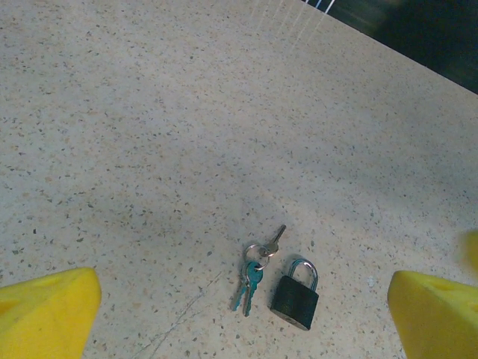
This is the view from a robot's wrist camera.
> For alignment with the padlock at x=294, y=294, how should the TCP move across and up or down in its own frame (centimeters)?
Right by 4cm; down by 10cm
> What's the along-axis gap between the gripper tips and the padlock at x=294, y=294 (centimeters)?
9cm
